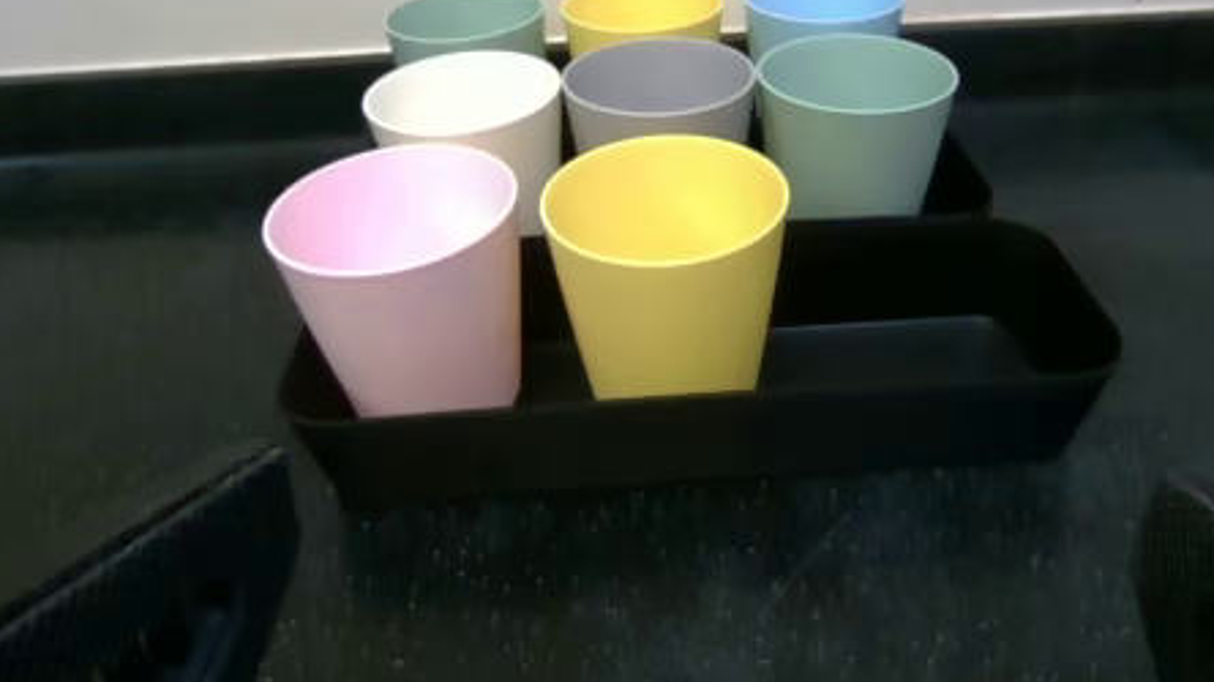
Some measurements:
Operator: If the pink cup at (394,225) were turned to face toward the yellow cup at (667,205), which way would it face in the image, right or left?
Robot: right
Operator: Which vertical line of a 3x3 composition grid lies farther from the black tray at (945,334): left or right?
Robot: left
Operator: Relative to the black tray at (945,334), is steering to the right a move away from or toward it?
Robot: toward
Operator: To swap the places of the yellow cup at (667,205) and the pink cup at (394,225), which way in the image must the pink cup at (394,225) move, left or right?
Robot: right
